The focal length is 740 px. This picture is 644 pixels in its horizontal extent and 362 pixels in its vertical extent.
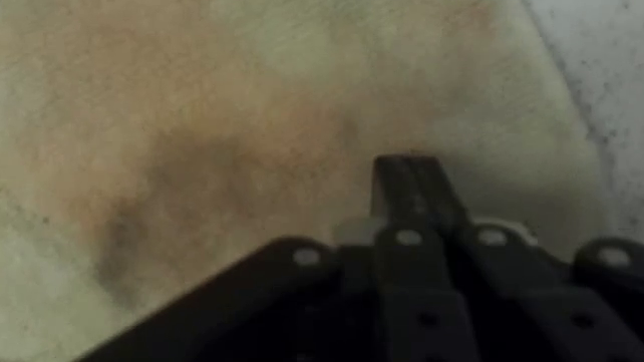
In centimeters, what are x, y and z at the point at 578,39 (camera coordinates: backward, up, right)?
(-18.3, 3.5, 6.3)

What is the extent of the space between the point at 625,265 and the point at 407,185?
0.044 metres

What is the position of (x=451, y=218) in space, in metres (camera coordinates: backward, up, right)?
(-0.140, -0.007, 0.024)

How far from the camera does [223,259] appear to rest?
0.595ft

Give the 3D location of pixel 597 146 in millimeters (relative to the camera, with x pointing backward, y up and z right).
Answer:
(-191, 9, 69)

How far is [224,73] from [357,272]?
6.7cm

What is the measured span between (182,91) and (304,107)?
30mm

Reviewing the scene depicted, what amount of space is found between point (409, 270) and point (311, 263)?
0.016 metres

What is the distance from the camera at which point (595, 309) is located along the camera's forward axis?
0.105 metres

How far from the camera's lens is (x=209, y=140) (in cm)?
17.6

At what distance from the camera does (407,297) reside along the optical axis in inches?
4.18

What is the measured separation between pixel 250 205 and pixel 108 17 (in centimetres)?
5.6

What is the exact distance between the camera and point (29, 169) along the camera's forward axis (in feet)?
0.563

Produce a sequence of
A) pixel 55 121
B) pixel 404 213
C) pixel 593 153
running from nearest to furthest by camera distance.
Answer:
1. pixel 404 213
2. pixel 55 121
3. pixel 593 153

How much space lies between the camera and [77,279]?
17.8 cm

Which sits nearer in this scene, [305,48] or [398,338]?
[398,338]

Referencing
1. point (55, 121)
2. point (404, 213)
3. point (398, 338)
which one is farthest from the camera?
point (55, 121)

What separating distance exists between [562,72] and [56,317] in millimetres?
138

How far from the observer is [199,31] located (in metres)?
0.169

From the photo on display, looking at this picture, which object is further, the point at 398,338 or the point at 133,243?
the point at 133,243

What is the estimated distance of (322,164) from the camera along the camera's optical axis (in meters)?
0.180

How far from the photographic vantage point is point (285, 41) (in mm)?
172

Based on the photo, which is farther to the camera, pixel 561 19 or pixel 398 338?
pixel 561 19
